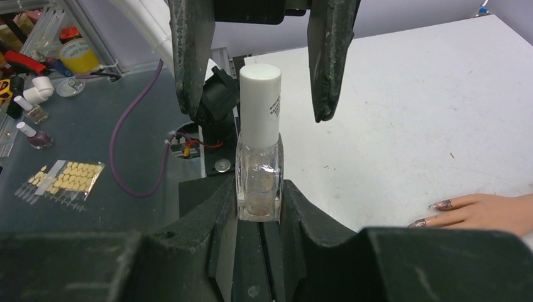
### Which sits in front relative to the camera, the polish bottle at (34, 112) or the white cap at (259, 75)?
white cap

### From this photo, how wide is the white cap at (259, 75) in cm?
1.4

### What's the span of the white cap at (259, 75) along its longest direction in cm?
3.2

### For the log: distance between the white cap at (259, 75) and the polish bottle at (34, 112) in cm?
74.5

